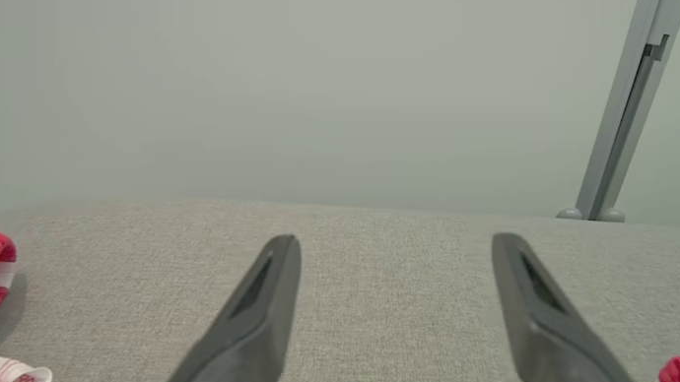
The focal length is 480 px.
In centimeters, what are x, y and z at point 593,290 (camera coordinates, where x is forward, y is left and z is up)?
(30.2, -17.0, -6.8)

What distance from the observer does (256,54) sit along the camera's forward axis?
0.653 m

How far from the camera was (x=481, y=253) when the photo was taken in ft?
1.139

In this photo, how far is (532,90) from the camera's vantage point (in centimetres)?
63.8

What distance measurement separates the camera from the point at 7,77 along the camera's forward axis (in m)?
0.695

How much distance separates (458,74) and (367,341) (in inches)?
18.45

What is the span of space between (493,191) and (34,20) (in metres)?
0.650

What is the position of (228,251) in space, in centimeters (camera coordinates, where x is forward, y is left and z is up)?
(35.0, 7.7, -4.4)

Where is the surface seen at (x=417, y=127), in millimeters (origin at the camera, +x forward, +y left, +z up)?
(677, -109, 88)

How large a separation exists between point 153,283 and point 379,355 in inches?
6.07

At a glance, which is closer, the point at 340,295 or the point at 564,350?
the point at 564,350

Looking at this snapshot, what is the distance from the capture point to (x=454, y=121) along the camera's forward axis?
2.191 ft

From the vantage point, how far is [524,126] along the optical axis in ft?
2.169

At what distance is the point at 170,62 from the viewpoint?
26.27 inches

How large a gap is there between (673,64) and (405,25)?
37.3cm

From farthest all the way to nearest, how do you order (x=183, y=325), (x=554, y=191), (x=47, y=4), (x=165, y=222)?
(x=554, y=191)
(x=47, y=4)
(x=165, y=222)
(x=183, y=325)

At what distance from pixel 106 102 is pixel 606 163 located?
713 millimetres

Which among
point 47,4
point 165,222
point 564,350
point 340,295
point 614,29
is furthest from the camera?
point 47,4

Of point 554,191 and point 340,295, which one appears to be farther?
point 554,191

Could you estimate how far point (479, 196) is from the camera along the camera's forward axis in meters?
0.715

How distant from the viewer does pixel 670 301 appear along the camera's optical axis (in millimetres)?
290

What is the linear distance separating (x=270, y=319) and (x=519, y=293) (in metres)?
0.043
